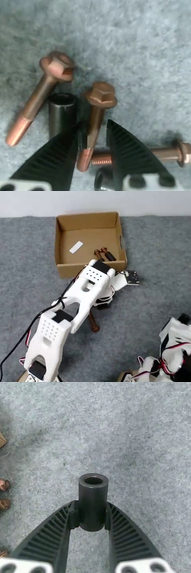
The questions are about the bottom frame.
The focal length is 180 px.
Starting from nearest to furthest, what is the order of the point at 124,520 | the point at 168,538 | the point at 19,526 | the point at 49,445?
the point at 124,520
the point at 168,538
the point at 19,526
the point at 49,445

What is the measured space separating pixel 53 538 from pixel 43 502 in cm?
20.6

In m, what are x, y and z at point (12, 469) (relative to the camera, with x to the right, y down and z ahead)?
(-0.140, -0.014, 0.311)

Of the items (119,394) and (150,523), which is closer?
(150,523)

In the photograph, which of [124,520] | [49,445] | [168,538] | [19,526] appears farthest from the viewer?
[49,445]

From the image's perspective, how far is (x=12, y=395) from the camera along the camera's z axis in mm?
352

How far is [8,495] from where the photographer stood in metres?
0.300

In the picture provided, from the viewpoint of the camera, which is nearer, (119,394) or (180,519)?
(180,519)

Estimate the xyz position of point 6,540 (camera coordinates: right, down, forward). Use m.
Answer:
(-0.136, 0.098, 0.282)

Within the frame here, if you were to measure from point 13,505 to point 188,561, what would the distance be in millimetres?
272

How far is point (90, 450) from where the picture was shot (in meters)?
0.302

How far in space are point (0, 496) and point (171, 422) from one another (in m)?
0.309

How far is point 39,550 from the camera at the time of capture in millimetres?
84

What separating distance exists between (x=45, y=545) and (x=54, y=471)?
0.726ft

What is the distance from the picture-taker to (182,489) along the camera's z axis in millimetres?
268

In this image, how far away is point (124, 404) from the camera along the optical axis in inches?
12.48

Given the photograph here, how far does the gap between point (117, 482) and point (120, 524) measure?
0.592 ft

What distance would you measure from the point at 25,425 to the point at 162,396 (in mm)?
248

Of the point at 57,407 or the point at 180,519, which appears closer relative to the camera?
the point at 180,519

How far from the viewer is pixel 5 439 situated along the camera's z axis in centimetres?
32.2

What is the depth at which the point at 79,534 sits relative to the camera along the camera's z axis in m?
0.270

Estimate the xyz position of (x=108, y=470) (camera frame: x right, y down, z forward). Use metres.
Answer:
(0.020, -0.012, 0.290)

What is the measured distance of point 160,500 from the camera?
0.878 ft
